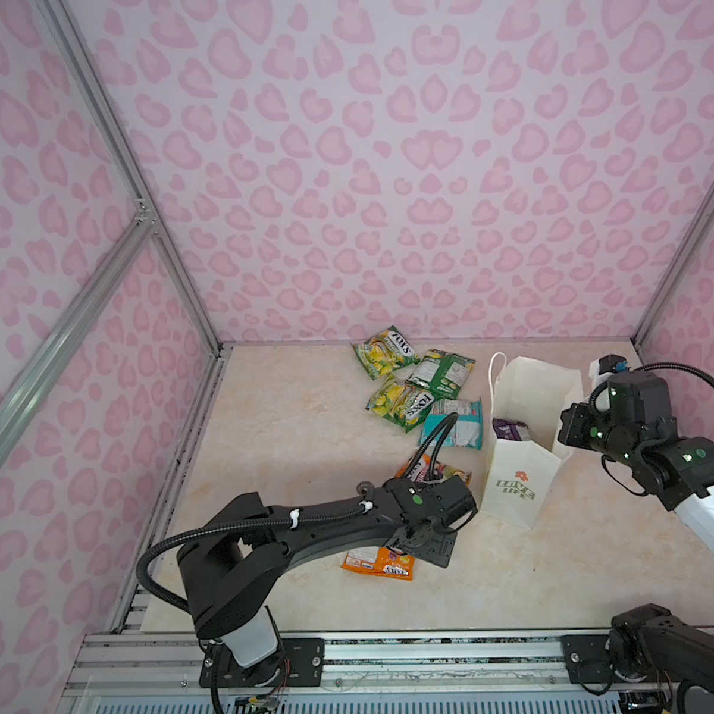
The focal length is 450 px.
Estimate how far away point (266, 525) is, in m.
0.468
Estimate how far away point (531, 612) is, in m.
0.808
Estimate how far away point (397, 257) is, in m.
1.069
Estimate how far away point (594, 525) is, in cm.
90.4
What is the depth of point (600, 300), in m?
1.181
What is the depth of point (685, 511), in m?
0.494
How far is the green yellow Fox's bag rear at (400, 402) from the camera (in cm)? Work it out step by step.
Endpoints: (389, 422), (410, 383)
True size ~ 10.7 cm
Size in pixels = sqrt((410 - 389)**2 + (422 - 383)**2) = 44 px
Distance from the camera = focal length * true size / size in pixels = 450 * 10.7 / 44 = 109.4 cm
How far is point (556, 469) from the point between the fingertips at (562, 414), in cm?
10.4
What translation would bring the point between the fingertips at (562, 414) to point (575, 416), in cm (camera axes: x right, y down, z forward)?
-1.9, -0.6, -10.7
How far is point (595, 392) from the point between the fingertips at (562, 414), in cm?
13.8
